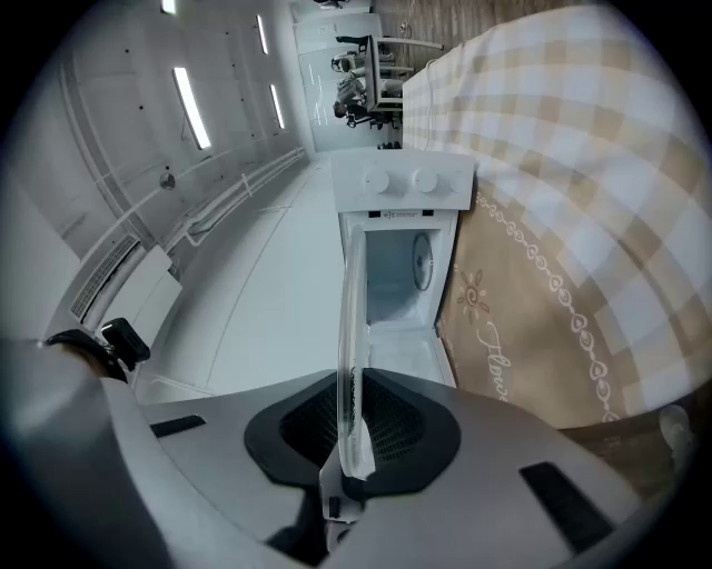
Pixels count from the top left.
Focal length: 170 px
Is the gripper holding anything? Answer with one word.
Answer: Yes
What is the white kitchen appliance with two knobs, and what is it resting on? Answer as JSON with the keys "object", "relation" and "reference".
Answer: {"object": "microwave", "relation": "on", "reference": "tablecloth"}
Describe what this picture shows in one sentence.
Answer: A sideways fisheye view shows a gripper holding a thin, pale object in front of an open white microwave on a tan and white checked tablecloth, with a room in the background.
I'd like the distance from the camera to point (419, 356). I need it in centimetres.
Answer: About 40.4 centimeters from the camera.
